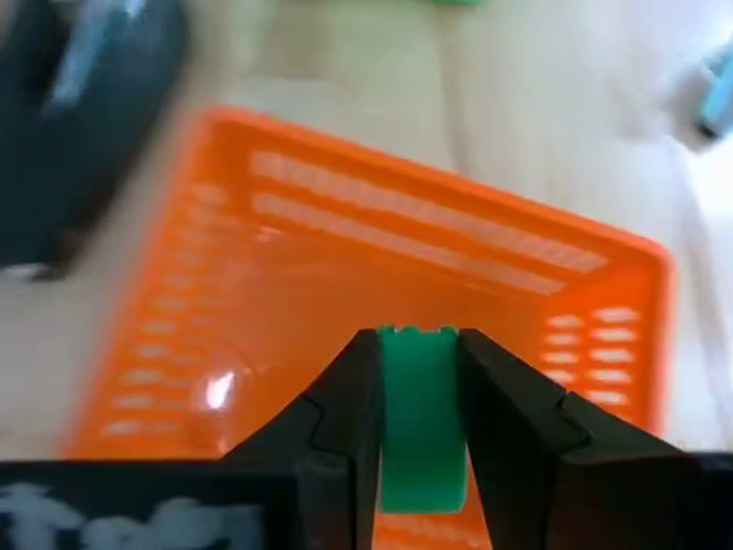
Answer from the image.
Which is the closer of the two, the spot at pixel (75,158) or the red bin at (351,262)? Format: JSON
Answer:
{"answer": "spot at pixel (75,158)"}
